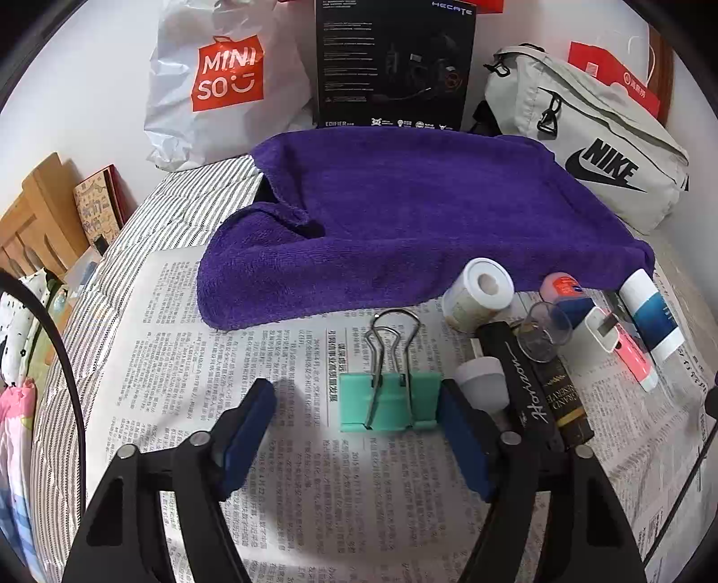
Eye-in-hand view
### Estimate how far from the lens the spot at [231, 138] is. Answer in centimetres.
Roughly 26.4 cm

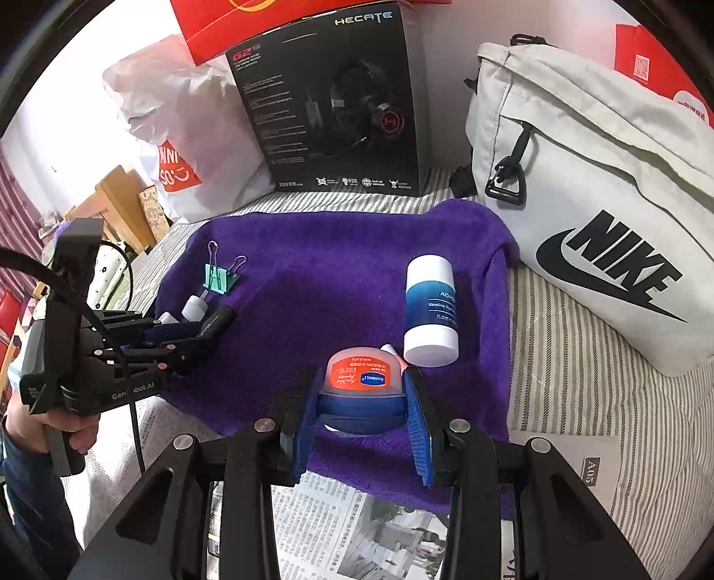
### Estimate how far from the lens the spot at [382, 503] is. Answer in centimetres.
Roughly 13.9 cm

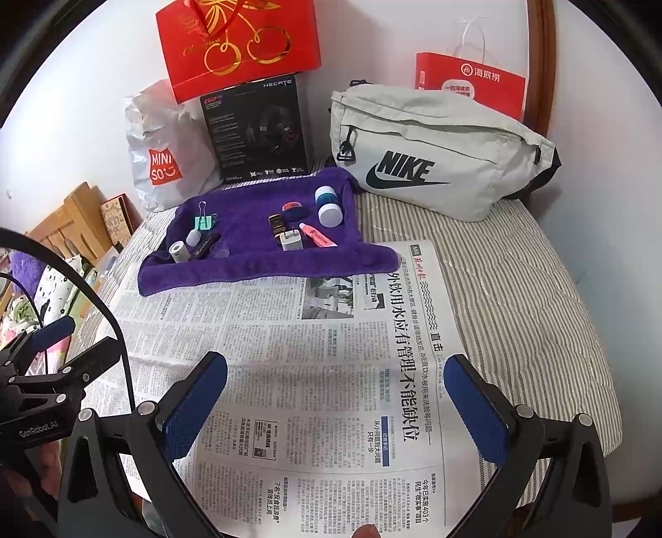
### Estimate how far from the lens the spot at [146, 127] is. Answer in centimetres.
Roughly 31.3 cm

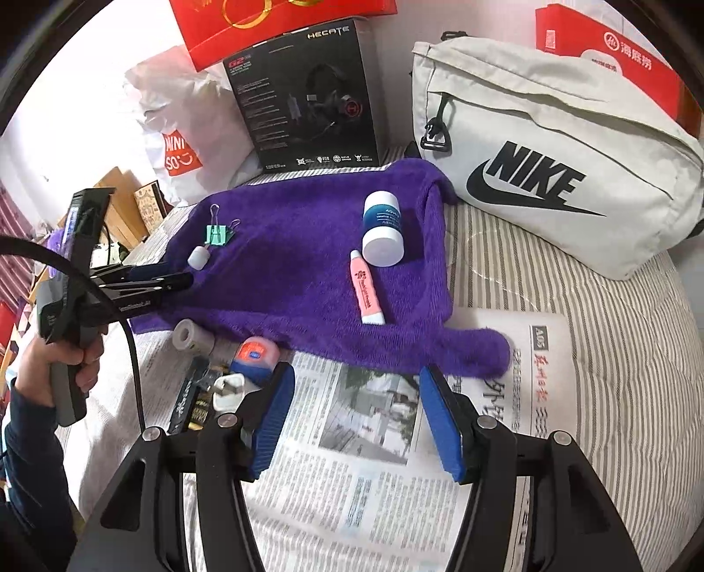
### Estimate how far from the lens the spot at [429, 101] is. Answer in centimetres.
Roughly 22.5 cm

